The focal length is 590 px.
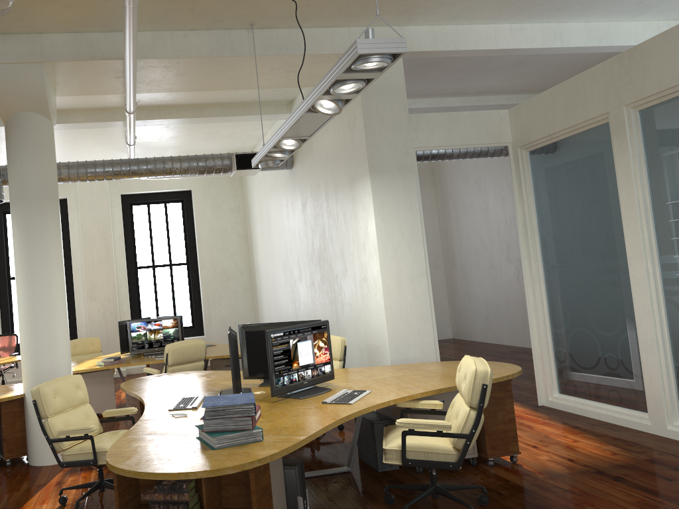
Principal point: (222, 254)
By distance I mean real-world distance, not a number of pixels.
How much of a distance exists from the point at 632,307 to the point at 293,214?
16.5ft

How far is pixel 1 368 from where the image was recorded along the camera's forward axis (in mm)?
10551

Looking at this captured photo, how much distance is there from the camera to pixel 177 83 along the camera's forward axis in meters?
7.02

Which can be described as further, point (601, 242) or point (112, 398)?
point (112, 398)

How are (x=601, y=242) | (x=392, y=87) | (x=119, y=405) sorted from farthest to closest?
1. (x=119, y=405)
2. (x=392, y=87)
3. (x=601, y=242)

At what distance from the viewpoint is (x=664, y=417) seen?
5127 mm

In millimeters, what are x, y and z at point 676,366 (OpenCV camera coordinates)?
(3908, 960, 5055)

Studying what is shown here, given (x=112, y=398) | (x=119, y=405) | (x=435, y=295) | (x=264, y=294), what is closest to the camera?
(x=112, y=398)

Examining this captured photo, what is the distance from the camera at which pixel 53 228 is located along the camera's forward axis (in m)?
6.31

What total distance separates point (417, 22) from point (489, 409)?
4.31 m

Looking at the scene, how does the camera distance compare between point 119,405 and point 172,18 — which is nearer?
point 172,18

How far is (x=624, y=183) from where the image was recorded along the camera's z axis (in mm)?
5329

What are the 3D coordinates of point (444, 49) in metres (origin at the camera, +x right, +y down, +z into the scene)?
(2.56, -2.36, 6.77)

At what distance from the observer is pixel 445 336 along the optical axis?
1388 centimetres

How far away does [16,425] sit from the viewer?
6.19 metres

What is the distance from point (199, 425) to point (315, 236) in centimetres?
529

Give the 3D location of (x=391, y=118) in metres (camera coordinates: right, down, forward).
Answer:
(1.90, -1.53, 6.60)

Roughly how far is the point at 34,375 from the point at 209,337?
7151 millimetres

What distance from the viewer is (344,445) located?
19.0 ft

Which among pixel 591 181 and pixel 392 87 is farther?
pixel 392 87

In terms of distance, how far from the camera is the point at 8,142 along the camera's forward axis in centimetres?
632

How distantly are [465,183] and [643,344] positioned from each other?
8100 millimetres

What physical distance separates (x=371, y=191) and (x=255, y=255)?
6259 mm
